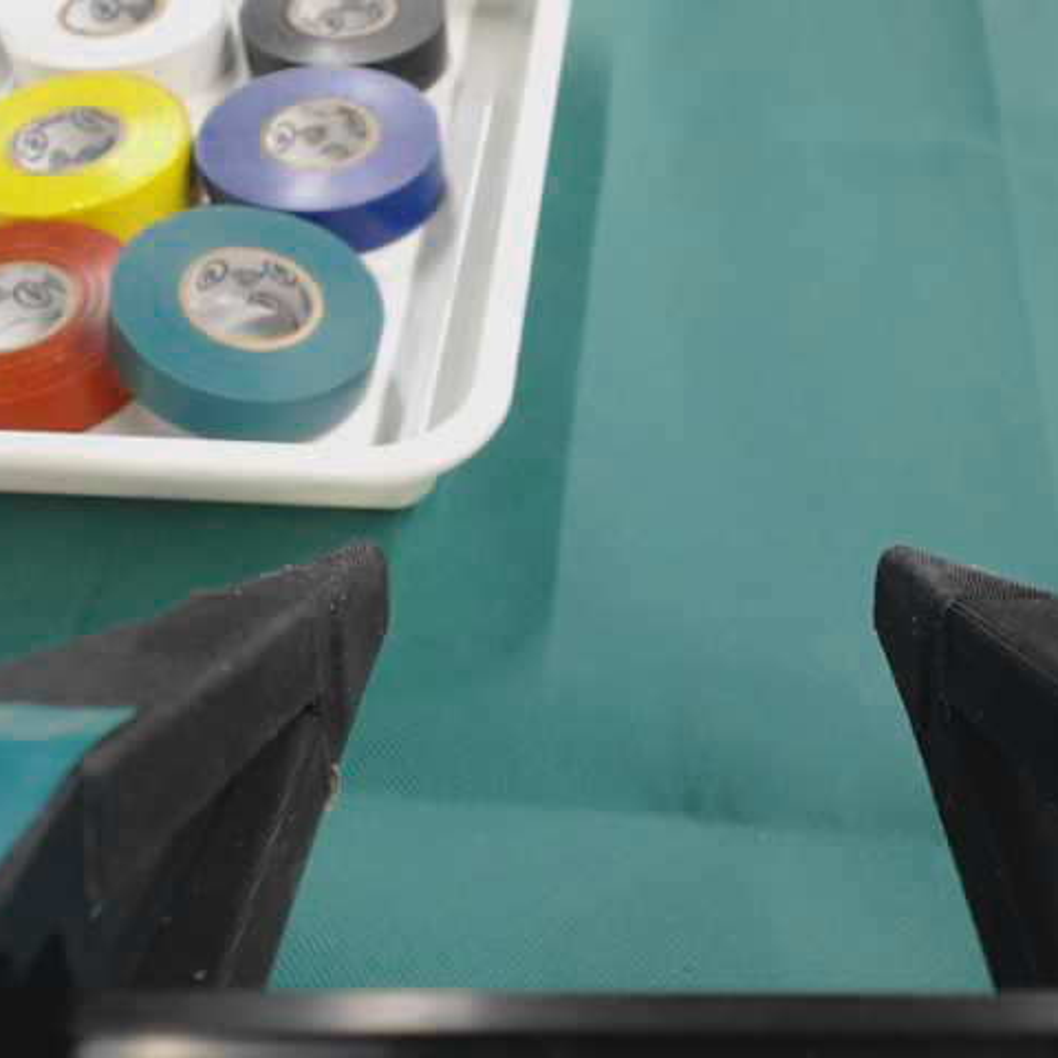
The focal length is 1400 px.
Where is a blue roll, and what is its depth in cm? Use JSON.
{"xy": [327, 144], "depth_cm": 43.9}
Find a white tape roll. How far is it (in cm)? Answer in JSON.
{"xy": [175, 42], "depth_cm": 46.4}
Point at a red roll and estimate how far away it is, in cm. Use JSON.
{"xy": [7, 309], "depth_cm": 40.0}
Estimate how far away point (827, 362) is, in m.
0.400
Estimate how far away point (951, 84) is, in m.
0.491
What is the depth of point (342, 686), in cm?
15.0
